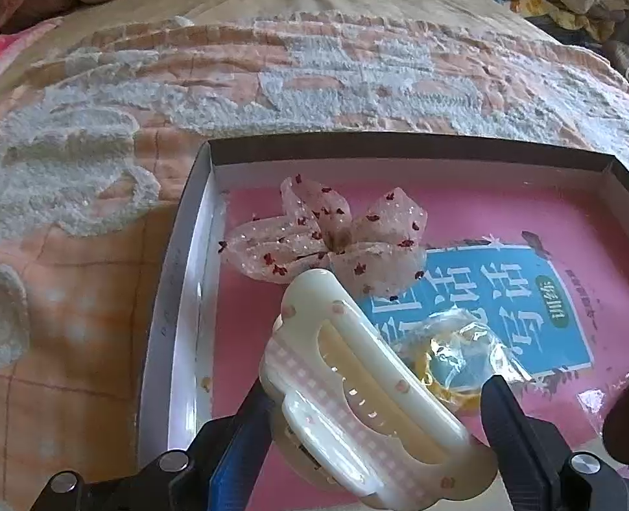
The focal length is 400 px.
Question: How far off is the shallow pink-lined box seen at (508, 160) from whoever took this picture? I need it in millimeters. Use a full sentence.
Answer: Relative to the camera, the shallow pink-lined box seen at (508, 160) sits at a depth of 248 mm.

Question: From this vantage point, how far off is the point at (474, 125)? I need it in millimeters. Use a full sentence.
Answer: Along the camera's viewing axis, the point at (474, 125) is 324 mm out.

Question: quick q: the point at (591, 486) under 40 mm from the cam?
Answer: nope

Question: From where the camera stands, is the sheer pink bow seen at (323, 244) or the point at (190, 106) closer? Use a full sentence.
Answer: For the sheer pink bow seen at (323, 244) versus the point at (190, 106), closer to the camera is the sheer pink bow seen at (323, 244).

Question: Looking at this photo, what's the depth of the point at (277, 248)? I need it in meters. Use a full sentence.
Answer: From the lens, the point at (277, 248) is about 0.171 m away.

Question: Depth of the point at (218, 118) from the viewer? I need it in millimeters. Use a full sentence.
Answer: In this image, the depth of the point at (218, 118) is roughly 312 mm.

